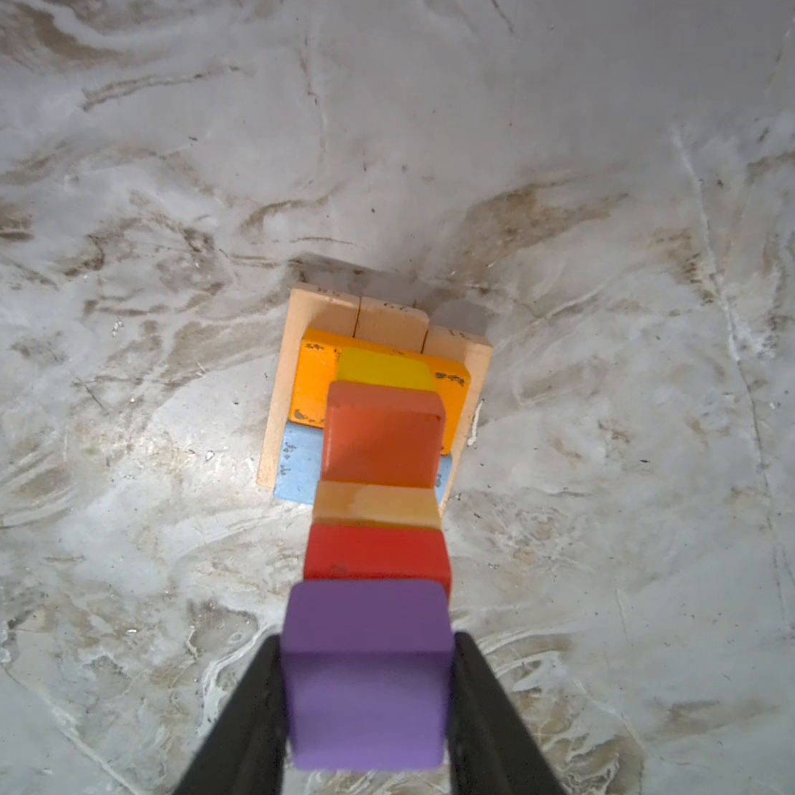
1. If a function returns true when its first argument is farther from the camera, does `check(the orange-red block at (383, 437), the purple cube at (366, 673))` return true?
yes
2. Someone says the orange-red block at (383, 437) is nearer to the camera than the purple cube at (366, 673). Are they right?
no
